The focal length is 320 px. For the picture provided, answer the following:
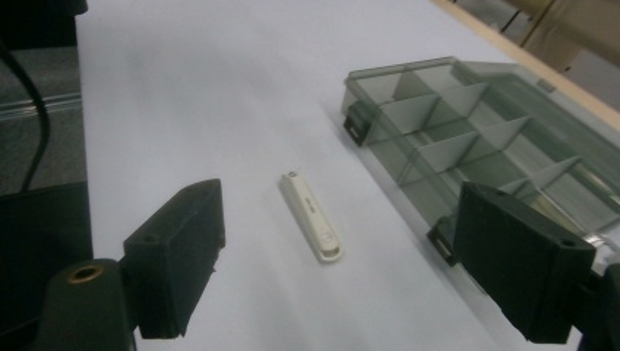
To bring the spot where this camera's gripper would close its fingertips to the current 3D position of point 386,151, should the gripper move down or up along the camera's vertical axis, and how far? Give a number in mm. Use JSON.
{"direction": "up", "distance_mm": 25}

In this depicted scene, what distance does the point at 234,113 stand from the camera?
0.913 feet

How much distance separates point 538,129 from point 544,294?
252mm

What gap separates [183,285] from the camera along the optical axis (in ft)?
0.229

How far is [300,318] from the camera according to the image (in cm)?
17.9

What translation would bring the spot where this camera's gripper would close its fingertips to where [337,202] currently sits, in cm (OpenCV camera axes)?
(1.1, 1.3, 12.1)

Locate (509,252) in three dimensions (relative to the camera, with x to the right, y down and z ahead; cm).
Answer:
(4.7, 1.8, 7.5)

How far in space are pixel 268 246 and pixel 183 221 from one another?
0.137m

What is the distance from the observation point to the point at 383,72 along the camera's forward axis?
0.287 metres

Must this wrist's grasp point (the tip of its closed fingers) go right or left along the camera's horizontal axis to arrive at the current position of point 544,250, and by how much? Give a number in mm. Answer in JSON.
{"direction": "right", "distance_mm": 40}

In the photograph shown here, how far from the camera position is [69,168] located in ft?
3.132

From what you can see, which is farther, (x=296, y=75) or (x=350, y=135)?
(x=296, y=75)

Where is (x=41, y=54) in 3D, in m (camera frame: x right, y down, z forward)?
(-1.051, -0.474, 1.240)

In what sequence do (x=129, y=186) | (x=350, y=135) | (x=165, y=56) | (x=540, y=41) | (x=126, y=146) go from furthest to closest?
(x=540, y=41)
(x=165, y=56)
(x=350, y=135)
(x=126, y=146)
(x=129, y=186)

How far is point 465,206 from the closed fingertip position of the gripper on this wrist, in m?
0.042

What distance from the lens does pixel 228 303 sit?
178mm

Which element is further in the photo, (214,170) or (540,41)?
(540,41)

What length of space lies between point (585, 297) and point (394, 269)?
5.82 inches

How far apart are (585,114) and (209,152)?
0.396 meters

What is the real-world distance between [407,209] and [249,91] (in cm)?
17.9

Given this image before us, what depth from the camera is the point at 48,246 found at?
0.276 meters

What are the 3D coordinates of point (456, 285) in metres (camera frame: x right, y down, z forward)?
(0.096, 0.072, 0.205)

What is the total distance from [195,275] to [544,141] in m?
0.295

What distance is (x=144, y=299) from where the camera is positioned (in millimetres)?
65

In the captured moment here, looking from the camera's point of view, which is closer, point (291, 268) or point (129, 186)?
point (291, 268)

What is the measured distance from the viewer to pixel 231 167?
0.241 metres

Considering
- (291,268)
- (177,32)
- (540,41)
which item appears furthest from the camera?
(540,41)
